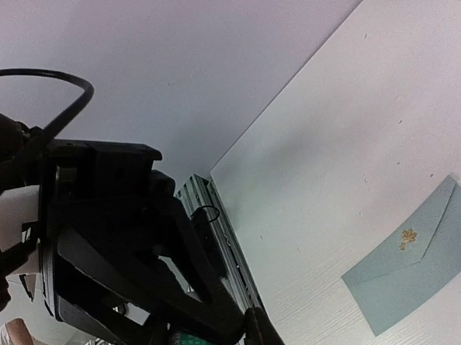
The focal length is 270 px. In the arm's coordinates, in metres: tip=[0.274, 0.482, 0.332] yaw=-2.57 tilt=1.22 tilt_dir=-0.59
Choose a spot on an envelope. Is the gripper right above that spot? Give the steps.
Envelope: at (417, 260)
Going straight down, the gripper lands at: (205, 322)
Offset right in the image ≈ 0.060 m
Offset up in the image ≈ 0.054 m
Image right, in the arm's axes = (cos(yaw), sin(yaw)) = (cos(-2.57), sin(-2.57)) = (-0.841, -0.541)
Image up, in the arm's axes = (-sin(yaw), cos(yaw)) = (0.541, -0.841)
Move = offset right · image right + offset up · image up = 0.060 · (-0.841, -0.541) + 0.054 · (0.541, -0.841) = (-0.021, -0.078) m
New position = tip + move = (0.274, 0.482) + (-0.021, -0.078) = (0.253, 0.404) m
Length of the move = √((-0.021)² + (-0.078)²) = 0.081 m
Lined up (within 0.02 m)? 0.081 ≥ 0.02, so no
